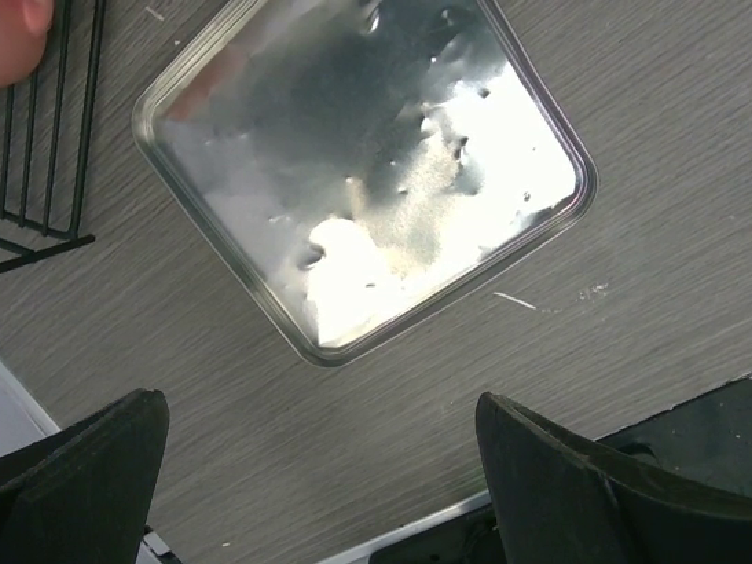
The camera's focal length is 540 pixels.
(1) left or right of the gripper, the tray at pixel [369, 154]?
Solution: Right
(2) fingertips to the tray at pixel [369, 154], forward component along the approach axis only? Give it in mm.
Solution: 170 millimeters
